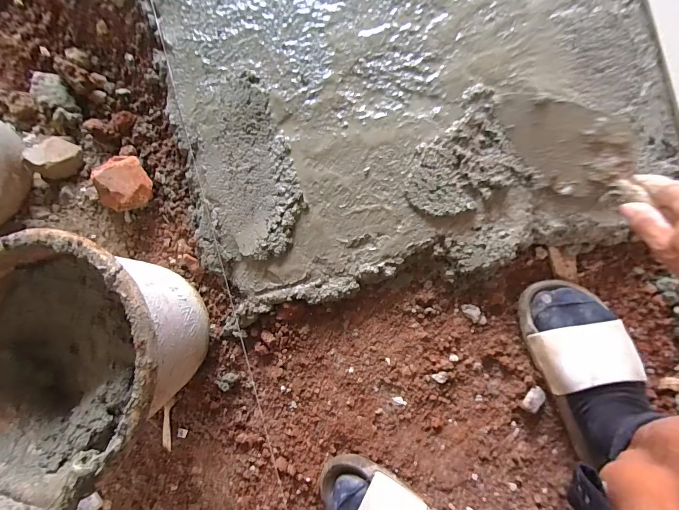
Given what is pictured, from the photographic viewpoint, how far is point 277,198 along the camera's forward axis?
0.476m

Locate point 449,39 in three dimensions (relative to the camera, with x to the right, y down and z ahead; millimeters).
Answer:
(142, -279, 462)

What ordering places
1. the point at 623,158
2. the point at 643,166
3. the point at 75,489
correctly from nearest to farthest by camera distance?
1. the point at 75,489
2. the point at 623,158
3. the point at 643,166

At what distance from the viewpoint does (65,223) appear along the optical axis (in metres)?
0.536

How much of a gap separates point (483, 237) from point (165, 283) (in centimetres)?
41.2

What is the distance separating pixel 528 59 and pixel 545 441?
1.662 ft

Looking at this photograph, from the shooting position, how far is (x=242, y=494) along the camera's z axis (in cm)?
52.1

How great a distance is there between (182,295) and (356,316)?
242 mm

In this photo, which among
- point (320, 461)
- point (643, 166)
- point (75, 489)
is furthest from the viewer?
point (320, 461)

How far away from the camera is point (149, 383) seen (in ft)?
1.062

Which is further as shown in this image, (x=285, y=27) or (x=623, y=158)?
(x=285, y=27)

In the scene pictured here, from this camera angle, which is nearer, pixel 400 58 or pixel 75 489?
pixel 75 489

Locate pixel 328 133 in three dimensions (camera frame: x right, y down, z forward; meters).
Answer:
(-0.016, -0.164, 0.474)

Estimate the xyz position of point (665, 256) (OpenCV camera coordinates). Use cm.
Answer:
(29.2, 0.2, 32.2)

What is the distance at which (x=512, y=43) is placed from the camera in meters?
0.449

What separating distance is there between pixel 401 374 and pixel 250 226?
0.299 meters

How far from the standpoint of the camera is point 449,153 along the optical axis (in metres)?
0.455

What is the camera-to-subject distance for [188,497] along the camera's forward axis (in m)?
0.531

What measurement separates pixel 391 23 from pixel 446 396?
1.690 feet

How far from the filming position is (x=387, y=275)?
472 mm

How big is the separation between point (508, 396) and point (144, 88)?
28.23 inches

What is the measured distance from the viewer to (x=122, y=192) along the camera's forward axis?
1.653 ft
